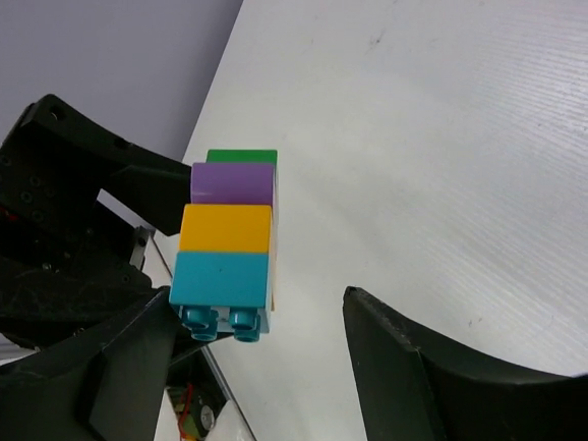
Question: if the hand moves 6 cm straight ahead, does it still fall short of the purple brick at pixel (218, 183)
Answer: No

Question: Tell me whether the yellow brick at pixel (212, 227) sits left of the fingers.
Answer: Yes

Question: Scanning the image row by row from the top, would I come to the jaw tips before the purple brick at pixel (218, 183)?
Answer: No

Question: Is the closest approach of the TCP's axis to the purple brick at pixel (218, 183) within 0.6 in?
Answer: No

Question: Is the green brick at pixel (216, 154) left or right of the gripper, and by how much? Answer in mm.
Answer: Left: 20 mm

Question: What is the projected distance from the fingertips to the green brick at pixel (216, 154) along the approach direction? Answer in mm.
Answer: ~64 mm

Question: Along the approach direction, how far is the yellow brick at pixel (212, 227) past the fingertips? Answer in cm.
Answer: ~1.4 cm

